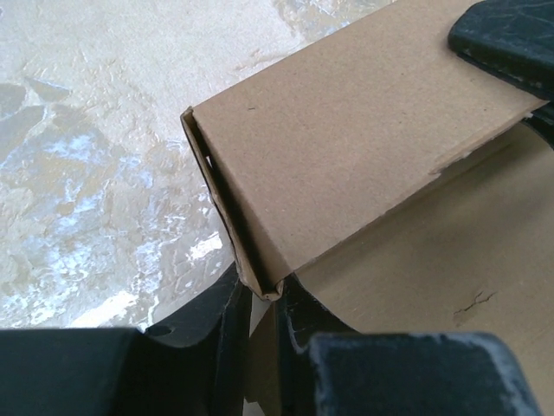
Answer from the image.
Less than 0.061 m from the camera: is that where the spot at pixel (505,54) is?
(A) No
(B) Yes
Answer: A
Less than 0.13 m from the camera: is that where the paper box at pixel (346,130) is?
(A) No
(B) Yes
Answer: B
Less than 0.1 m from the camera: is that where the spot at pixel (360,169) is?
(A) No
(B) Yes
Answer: B
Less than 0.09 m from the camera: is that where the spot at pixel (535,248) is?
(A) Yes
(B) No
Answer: B
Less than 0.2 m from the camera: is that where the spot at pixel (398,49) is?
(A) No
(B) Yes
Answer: B
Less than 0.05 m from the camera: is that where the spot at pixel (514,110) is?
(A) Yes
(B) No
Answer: B
